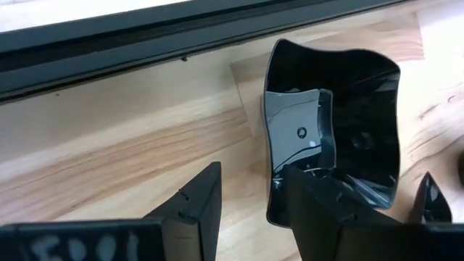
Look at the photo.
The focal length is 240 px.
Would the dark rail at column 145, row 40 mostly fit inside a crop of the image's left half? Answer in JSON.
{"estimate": "yes"}
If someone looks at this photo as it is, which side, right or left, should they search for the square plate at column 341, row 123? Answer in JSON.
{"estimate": "right"}
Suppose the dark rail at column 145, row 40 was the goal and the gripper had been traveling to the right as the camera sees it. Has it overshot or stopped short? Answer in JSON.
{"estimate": "overshot"}
